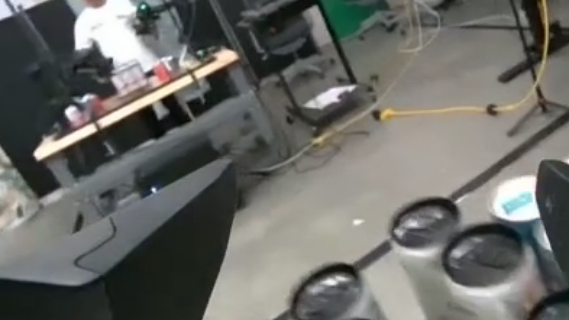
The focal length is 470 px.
In the frame, is the silver can near column 565, row 319 to the right or to the left of the tall can near column 330, row 297? -> right
Which vertical direction in the frame moves the gripper toward the silver can near column 565, row 319? -> down
So the gripper's too close to the tall can near column 330, row 297 — which way should it move in the image, up or down? -> up
With a forward move of 4.8 cm, do the fingertips end up short of where they'd be level with the silver can near column 565, row 319? (yes/no) -> Yes.
